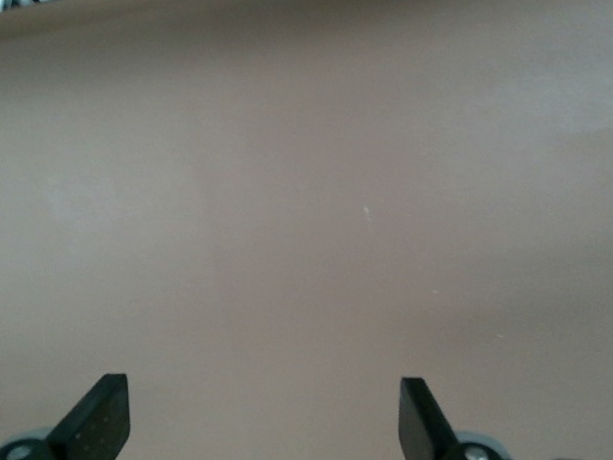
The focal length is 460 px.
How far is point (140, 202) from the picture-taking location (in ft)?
2.00

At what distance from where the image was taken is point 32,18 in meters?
0.60

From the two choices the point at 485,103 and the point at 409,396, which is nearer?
the point at 409,396

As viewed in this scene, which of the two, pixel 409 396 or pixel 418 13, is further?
pixel 418 13

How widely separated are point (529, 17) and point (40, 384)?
812mm

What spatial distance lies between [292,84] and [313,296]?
27.9cm

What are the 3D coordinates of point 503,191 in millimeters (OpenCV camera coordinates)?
(254, -50, 597)

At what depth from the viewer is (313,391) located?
615mm

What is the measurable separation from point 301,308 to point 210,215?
17.1cm

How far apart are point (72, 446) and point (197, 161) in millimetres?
520

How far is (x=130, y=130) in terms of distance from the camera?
0.61 meters

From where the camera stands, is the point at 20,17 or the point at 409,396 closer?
the point at 409,396

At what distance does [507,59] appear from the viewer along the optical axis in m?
0.59

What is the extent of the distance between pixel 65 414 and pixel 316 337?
1.177 feet

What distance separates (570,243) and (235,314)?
444mm

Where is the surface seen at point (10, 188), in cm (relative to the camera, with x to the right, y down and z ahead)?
(-40.2, -5.7, 61.5)

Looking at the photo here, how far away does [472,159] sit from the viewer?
59.6 cm

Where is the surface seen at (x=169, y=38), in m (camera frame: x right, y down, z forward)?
(-0.182, -0.253, 0.600)

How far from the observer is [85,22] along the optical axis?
602mm

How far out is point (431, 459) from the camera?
0.12m

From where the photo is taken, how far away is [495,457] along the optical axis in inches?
4.15
